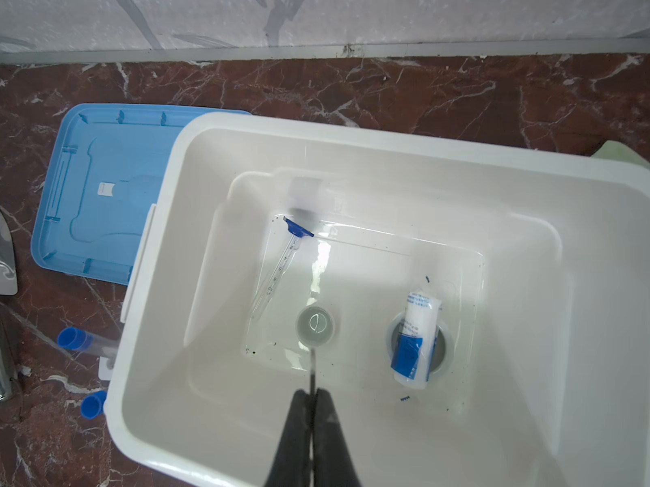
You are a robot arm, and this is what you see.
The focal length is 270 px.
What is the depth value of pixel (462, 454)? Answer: It's roughly 24.3 centimetres from the lens.
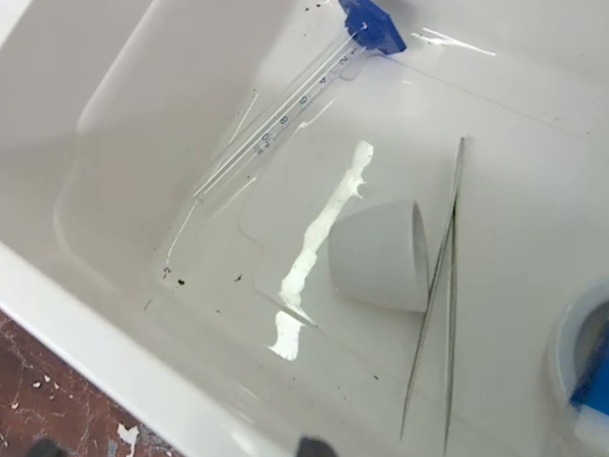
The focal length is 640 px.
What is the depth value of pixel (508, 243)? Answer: It's roughly 32.9 centimetres from the lens.
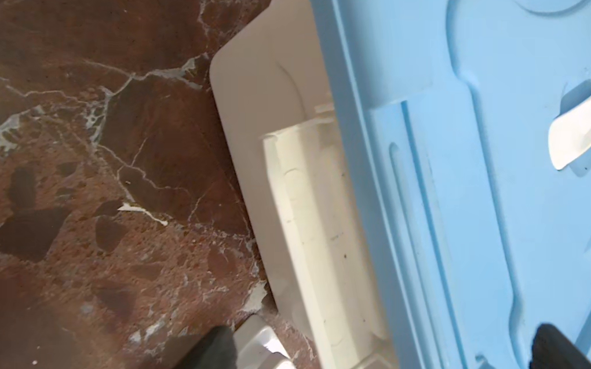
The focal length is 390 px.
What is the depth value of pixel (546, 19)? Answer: It's roughly 16.9 centimetres from the lens.
